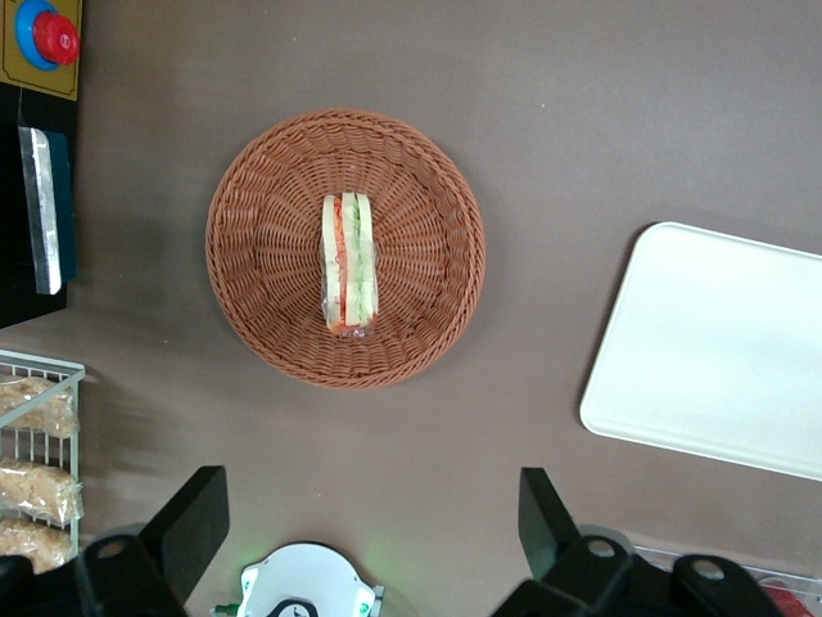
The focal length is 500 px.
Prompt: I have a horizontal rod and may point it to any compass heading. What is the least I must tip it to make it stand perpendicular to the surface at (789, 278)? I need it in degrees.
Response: 90

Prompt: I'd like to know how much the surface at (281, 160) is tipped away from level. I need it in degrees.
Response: 60

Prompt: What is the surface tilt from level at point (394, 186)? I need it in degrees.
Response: 4

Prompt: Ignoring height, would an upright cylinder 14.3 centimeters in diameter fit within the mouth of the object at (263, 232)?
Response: Yes

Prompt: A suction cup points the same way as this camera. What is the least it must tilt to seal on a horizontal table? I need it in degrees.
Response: 16

